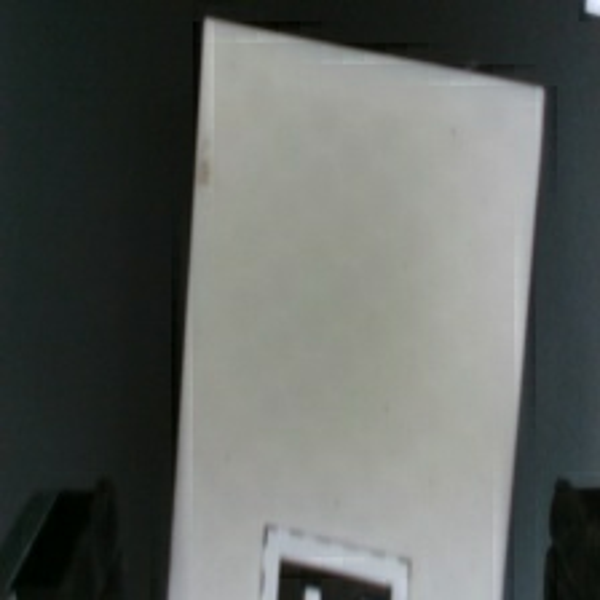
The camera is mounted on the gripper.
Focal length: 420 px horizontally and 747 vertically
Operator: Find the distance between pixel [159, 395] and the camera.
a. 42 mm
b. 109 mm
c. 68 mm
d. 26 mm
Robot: b
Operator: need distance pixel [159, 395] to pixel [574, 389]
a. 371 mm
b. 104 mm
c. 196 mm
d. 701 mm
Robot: b
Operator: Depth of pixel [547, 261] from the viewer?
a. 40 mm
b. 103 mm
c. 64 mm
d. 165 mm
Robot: b
